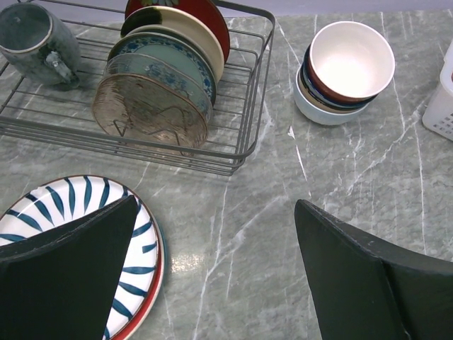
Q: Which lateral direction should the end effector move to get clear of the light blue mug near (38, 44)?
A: right
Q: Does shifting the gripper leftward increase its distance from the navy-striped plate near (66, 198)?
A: no
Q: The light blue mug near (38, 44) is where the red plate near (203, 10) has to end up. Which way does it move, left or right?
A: left
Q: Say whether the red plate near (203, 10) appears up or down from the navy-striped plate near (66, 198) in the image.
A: up
